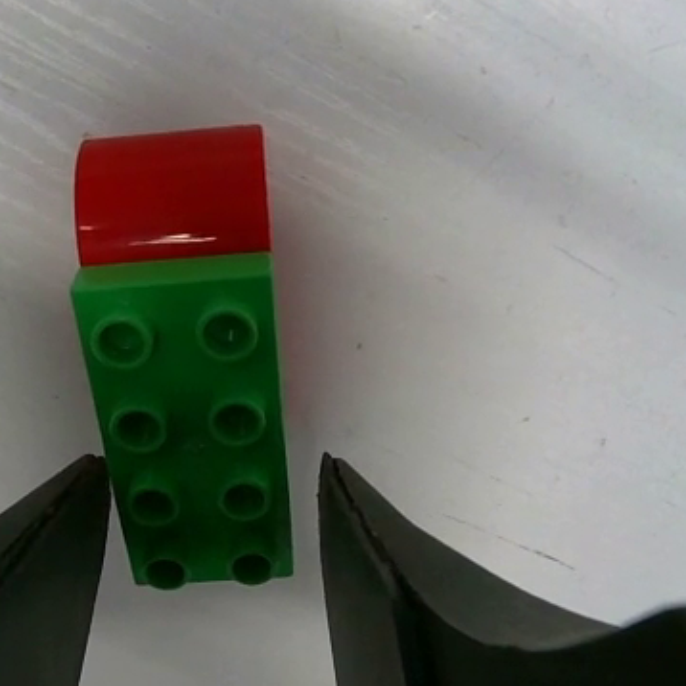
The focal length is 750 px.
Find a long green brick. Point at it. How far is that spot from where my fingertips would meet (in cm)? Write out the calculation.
Where the fingertips would meet: at (211, 476), depth ≈ 14.9 cm
Long green brick: at (177, 332), depth ≈ 11.2 cm
Forward = object depth - fingertip depth = 11.2 - 14.9 = -3.7 cm
Right of the fingertips ≈ -0.4 cm
Down from the fingertips ≈ -2.6 cm
Total distance = √(forward² + right² + down²) = √((-3.7)² + (-0.4)² + (-2.6)²) = 4.5 cm
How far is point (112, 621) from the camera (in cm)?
19.1
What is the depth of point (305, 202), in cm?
13.6
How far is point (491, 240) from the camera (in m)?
0.140
